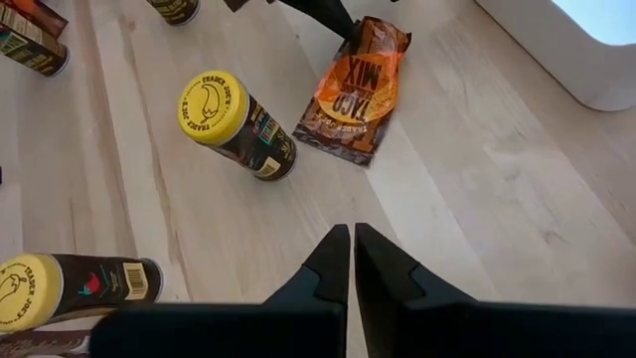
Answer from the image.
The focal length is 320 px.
Prompt: To pass between the yellow-lidded jar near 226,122 and the packet near 341,127 without going around either, which side of the packet near 341,127 should the fingers skim past, right or left?
(A) left (B) right
Response: A

Prompt: Looking at this photo, which side of the yellow-lidded jar holds the packet near 341,127, left or right?
(A) right (B) left
Response: A

Prompt: Which statement about distance from the camera is false: the yellow-lidded jar is nearer or the packet near 341,127 is nearer?
(A) the yellow-lidded jar is nearer (B) the packet is nearer
Response: B

Prompt: To get the yellow-lidded jar sharp after focusing on the packet near 341,127, would the focus have to move closer in?
(A) yes (B) no
Response: A

